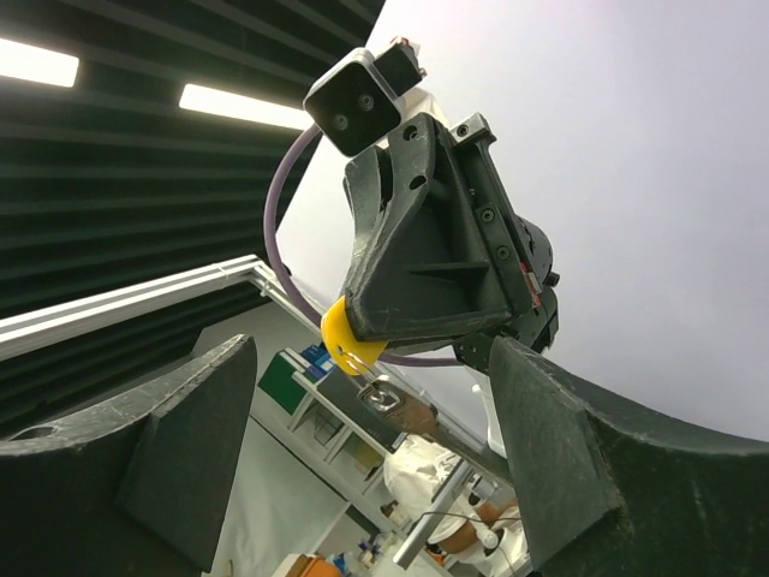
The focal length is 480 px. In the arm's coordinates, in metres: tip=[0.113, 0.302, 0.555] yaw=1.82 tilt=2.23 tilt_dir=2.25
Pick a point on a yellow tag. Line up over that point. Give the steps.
Yellow tag: at (351, 354)
Spot straight below the gripper: (372, 346)
Offset right in the picture ≈ -0.007 m
Offset up in the picture ≈ -0.006 m
Picture right, in the arm's axes = (cos(yaw), sin(yaw)) = (cos(1.82), sin(1.82)) = (-0.247, 0.969)
Picture up, in the arm's axes = (-sin(yaw), cos(yaw)) = (-0.969, -0.247)
Move = offset right × picture right + offset up × picture up = -0.007 × (-0.247, 0.969) + (-0.006) × (-0.969, -0.247) = (0.008, -0.005) m
Target = tip + move = (0.113, 0.302) + (0.008, -0.005) = (0.121, 0.297) m
Distance to move = √(0.008² + (-0.005)²) = 0.009 m
Lined up to begin with (within 0.02 m)? 0.009 < 0.02, so yes
